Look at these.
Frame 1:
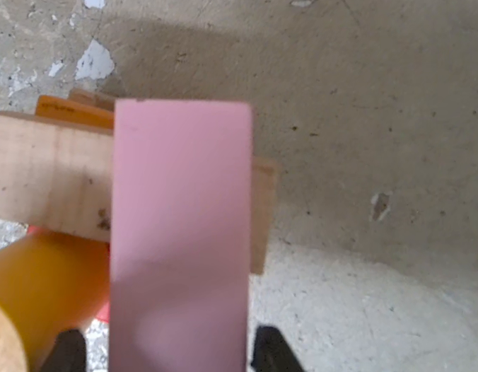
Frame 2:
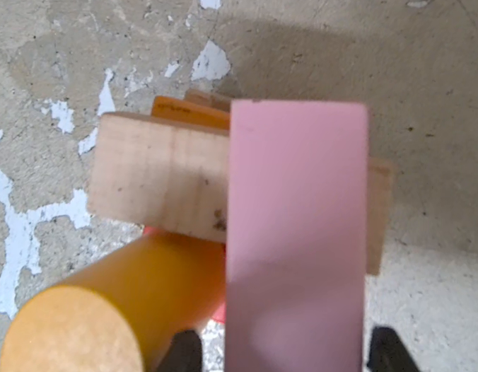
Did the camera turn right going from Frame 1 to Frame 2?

no

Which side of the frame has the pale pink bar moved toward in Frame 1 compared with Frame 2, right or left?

left

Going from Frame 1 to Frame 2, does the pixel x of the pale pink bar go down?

no

